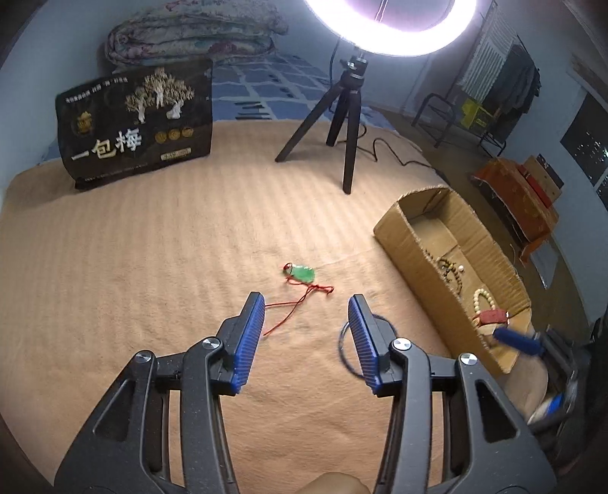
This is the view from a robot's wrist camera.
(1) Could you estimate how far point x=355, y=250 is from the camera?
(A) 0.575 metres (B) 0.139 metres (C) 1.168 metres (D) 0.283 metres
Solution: D
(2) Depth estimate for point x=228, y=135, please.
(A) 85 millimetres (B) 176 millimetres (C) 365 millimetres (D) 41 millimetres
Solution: C
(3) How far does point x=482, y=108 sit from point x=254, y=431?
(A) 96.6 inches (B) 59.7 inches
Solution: A
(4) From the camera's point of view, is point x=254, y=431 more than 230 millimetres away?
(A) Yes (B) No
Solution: B
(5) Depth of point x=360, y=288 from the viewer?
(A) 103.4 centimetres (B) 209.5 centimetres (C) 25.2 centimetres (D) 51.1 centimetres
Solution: C
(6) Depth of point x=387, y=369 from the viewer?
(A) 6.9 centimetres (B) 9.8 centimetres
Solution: A
